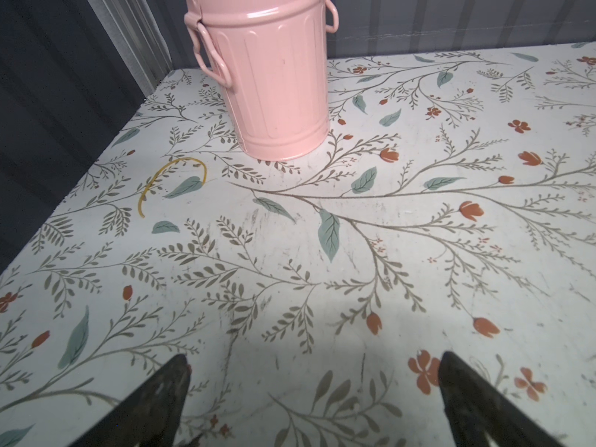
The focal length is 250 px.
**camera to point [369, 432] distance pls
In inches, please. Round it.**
4 inches

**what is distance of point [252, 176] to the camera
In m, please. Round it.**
0.22 metres

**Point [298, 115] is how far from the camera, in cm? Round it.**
20 centimetres

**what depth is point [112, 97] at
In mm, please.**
352 millimetres

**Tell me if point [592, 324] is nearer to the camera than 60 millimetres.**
no

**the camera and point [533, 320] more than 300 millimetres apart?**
no

